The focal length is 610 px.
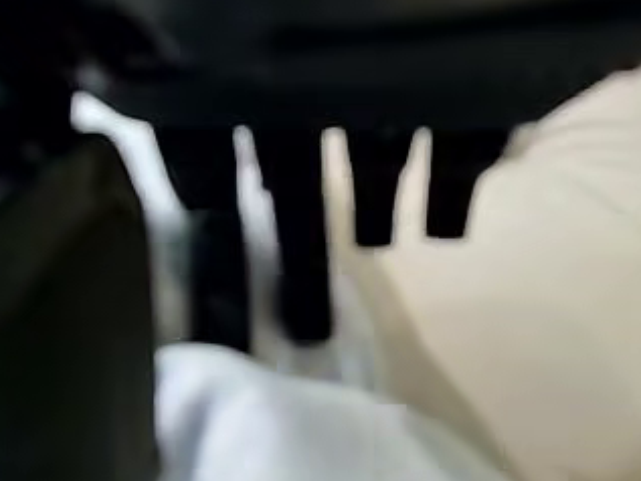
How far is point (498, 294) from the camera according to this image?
12.12 inches

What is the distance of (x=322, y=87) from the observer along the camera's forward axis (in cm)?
7.0

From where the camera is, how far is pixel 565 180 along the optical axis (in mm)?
318

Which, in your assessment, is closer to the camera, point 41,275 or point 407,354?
point 41,275

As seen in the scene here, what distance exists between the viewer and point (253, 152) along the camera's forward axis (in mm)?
125

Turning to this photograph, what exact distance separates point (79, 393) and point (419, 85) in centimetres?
5.2

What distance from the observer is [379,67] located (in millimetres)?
68

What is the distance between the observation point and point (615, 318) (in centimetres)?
29.5

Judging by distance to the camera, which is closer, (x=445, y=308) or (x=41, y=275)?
(x=41, y=275)

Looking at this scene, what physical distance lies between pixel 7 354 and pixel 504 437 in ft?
0.894

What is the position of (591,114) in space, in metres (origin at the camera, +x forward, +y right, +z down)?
(0.325, 0.148, -0.069)

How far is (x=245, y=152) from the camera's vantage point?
12.4 cm

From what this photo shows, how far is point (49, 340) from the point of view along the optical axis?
0.211 feet

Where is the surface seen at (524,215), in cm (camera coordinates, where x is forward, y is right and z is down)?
(31.7, 10.9, -1.3)

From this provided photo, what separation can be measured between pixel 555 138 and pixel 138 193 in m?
0.299

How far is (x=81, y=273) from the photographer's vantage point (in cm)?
6.6

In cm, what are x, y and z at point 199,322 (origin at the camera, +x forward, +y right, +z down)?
(15.8, -3.1, 2.1)

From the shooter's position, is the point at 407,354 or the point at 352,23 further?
the point at 407,354

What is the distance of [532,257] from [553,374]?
61mm

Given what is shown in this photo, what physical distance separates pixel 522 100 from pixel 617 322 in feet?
0.851

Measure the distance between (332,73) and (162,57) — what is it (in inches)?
0.69
